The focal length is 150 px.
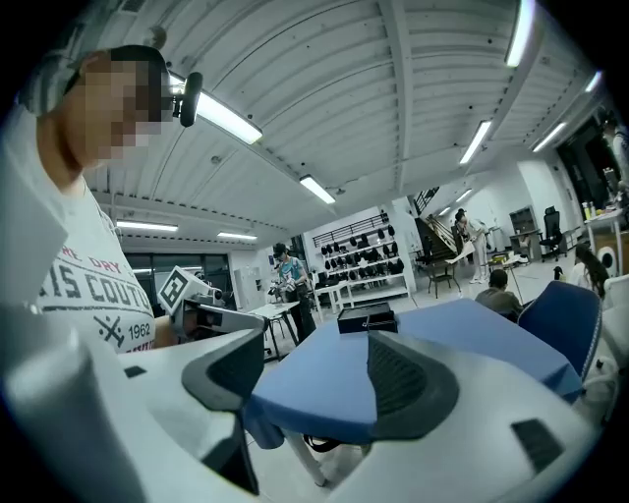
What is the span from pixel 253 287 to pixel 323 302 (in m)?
2.428

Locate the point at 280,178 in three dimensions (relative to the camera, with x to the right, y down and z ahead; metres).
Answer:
(-0.595, -1.363, 2.426)

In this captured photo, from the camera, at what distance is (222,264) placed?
452.8cm

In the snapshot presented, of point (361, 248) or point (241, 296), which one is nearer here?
point (361, 248)

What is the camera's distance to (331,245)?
157.43 inches

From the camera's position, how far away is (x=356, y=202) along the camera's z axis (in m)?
4.194

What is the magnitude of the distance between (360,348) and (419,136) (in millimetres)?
3191

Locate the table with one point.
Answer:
(462, 335)

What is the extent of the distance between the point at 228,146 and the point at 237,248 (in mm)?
3737

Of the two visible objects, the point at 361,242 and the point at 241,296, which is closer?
the point at 361,242

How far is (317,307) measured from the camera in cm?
297.0

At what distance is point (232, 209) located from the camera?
2.945 metres

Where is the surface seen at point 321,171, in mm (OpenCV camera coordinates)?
(145, -1558, 2543)

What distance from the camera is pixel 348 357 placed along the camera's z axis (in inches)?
17.16

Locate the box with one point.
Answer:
(366, 319)

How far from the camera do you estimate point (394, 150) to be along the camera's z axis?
7.186 feet

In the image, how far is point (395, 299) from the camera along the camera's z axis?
3306 mm

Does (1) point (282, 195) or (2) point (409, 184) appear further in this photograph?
(2) point (409, 184)

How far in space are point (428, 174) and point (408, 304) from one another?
11.014 feet
